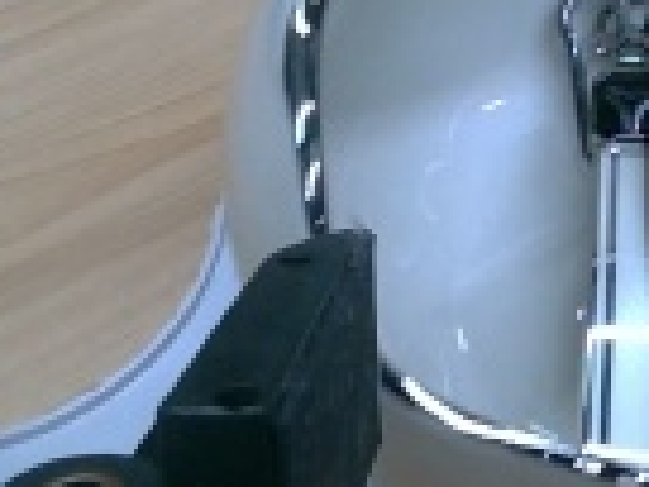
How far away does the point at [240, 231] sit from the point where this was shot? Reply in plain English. 6.2 inches, roughly.
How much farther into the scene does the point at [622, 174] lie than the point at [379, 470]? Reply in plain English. by 1.6 inches
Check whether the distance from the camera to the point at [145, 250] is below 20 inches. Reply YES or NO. YES
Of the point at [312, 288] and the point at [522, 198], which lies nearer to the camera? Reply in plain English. The point at [312, 288] is the nearer one.
